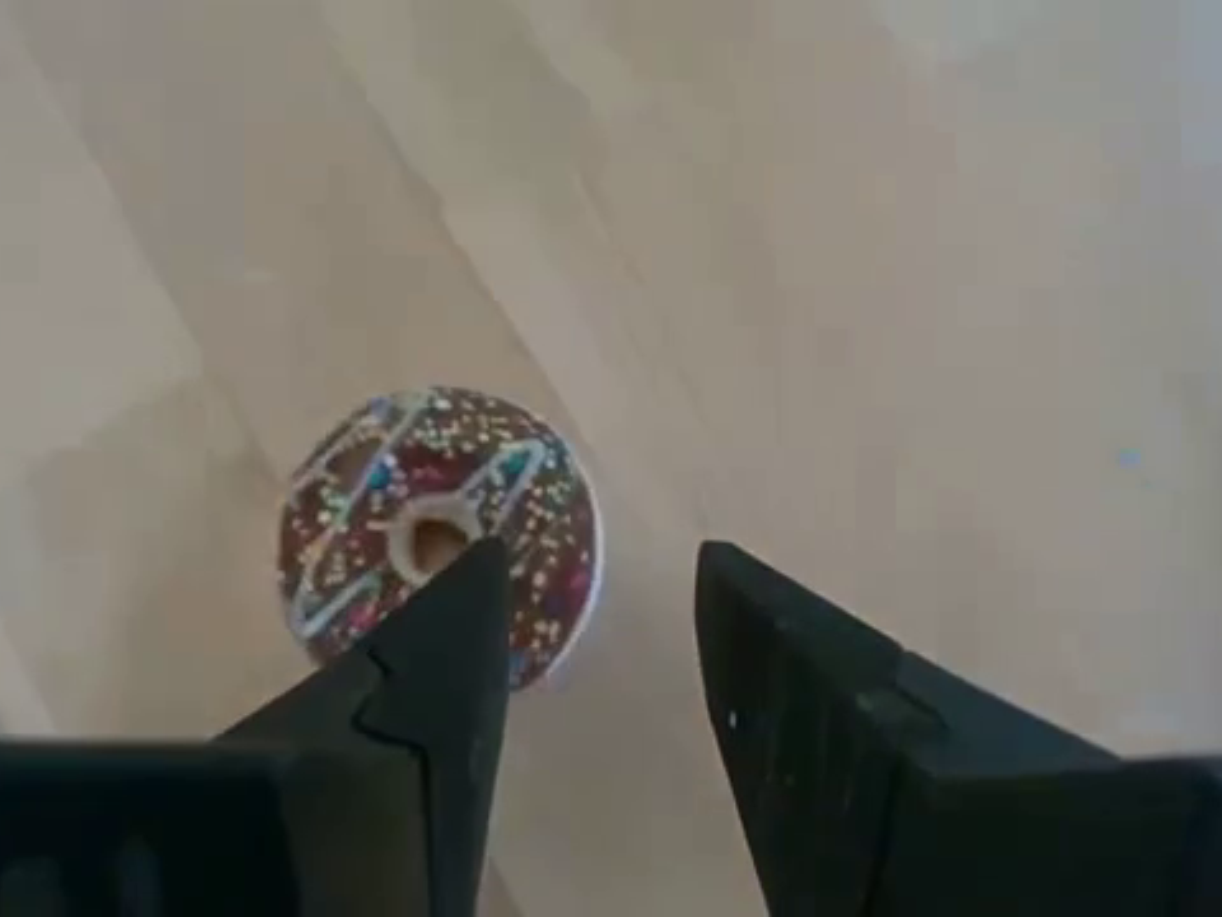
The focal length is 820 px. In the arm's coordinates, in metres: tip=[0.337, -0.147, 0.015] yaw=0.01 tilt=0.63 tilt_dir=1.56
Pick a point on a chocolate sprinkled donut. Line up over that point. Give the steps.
Chocolate sprinkled donut: pixel (446, 518)
Going straight down, the gripper lands at: (599, 610)
Gap right in the picture ≈ -0.023 m
Gap up in the picture ≈ 0.012 m
Picture right, in the arm's axes = (cos(yaw), sin(yaw)) = (cos(0.01), sin(0.01)) = (1.000, 0.010)
Picture up, in the arm's axes = (-sin(yaw), cos(yaw)) = (-0.010, 1.000)
Move = gap right × picture right + gap up × picture up = -0.023 × (1.000, 0.010) + 0.012 × (-0.010, 1.000) = (-0.023, 0.012) m
Goal = tip + move = (0.337, -0.147) + (-0.023, 0.012) = (0.314, -0.135) m
Length of the move = √((-0.023)² + 0.012²) = 0.026 m
Already lined up (within 0.02 m)? 0.026 ≥ 0.02, so no
